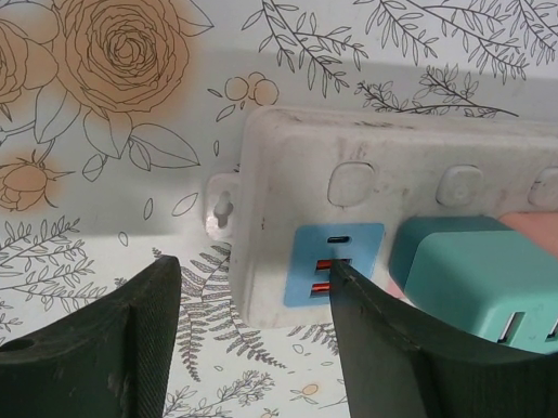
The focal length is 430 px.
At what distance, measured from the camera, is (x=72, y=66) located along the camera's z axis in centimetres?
12.5

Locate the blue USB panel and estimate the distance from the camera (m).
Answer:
(341,245), 0.147 m

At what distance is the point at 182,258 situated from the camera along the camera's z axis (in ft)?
0.55

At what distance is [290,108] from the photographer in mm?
150

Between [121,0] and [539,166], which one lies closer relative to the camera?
[121,0]

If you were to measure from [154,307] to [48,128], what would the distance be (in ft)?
0.23

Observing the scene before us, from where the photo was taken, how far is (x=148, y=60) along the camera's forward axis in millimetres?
131

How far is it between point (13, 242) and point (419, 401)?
0.14m

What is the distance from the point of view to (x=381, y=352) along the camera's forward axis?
0.09 m

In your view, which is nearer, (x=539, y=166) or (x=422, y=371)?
(x=422, y=371)

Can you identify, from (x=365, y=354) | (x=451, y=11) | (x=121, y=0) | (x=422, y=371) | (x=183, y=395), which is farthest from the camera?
(x=183, y=395)

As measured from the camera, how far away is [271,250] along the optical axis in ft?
0.46

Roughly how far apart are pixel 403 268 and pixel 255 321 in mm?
55

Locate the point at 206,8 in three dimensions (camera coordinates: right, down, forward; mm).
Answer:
(-23, -62, 130)

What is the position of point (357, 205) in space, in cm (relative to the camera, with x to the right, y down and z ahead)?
(2.5, -0.1, 14.1)

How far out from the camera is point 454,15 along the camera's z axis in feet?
0.52

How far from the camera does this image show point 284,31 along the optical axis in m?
0.14
